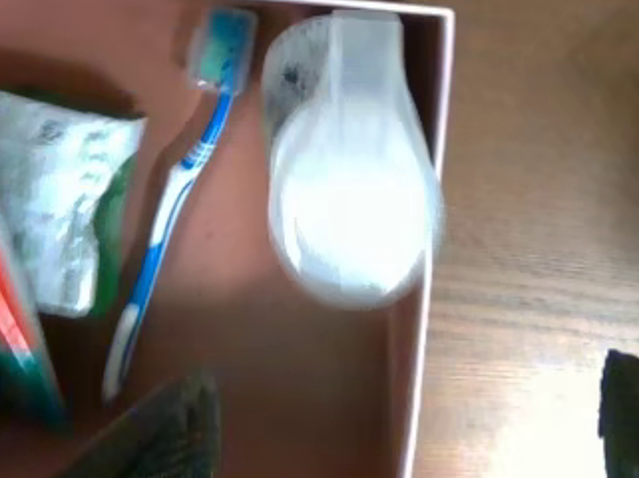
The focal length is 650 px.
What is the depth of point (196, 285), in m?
0.299
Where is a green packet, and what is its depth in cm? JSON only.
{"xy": [58, 148], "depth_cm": 25.1}
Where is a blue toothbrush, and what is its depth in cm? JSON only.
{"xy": [221, 48], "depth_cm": 27.2}
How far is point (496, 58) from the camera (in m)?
0.294
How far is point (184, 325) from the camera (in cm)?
30.3
